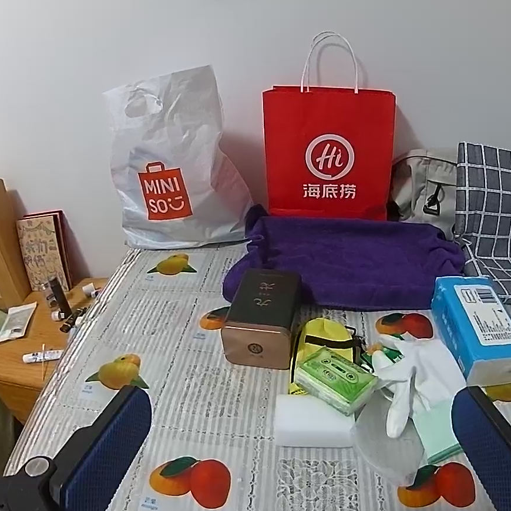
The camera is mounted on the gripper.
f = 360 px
Could the gripper sweep through the whole right half of the photo and hit the part of the towel at column 350, row 263?
[A] yes
[B] no
[A] yes
Which half of the frame is the better place to drop a tool that must not touch the part of the towel at column 350, row 263, right or left?
[A] right
[B] left
[B] left
